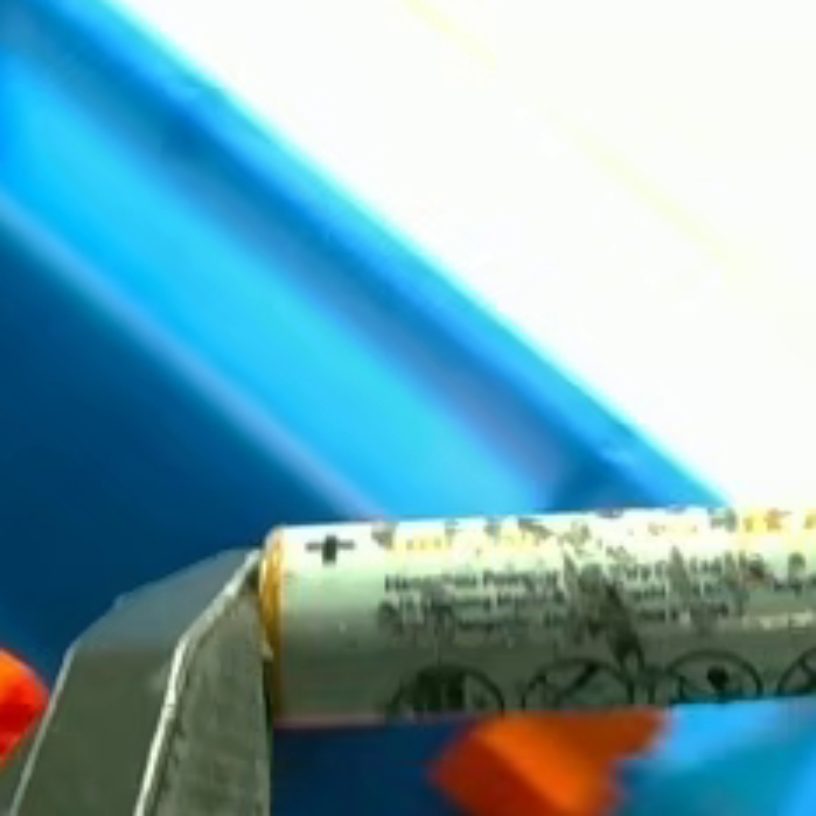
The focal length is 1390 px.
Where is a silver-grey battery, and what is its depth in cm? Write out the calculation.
Position in the image: (604, 618)
Edge pixels: (605, 513), (616, 709)
Apparent size = √((616 − 605)² + (709 − 513)²) = 196 px
Real size ≈ 1.4 cm
Depth = focal length × real size ÷ apparent size = 1390 × 1.4 ÷ 196 = 9.9 cm
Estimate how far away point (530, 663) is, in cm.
9.6
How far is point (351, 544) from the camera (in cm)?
9.8
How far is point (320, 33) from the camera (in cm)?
28.0
